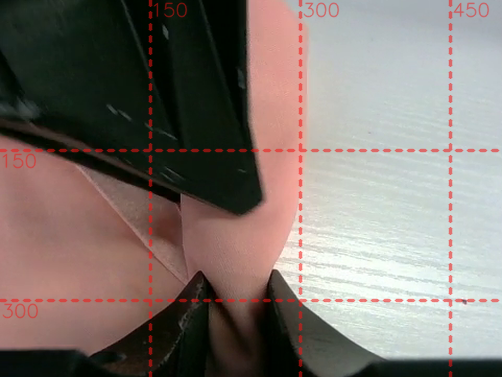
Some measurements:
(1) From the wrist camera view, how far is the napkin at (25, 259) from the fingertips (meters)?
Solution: About 0.081m from the napkin at (25, 259).
